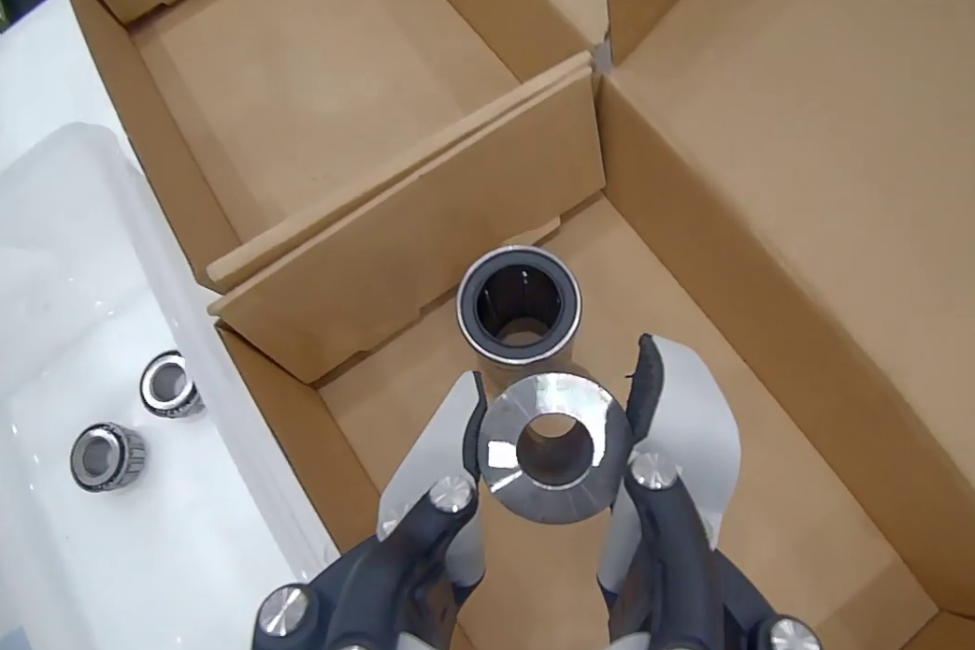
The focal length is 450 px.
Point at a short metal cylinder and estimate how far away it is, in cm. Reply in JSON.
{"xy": [520, 298], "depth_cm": 20.9}
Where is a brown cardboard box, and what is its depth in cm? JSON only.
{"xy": [873, 137], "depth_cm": 15.7}
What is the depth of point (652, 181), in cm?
21.4
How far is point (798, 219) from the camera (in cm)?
17.2
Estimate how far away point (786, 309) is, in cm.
18.7
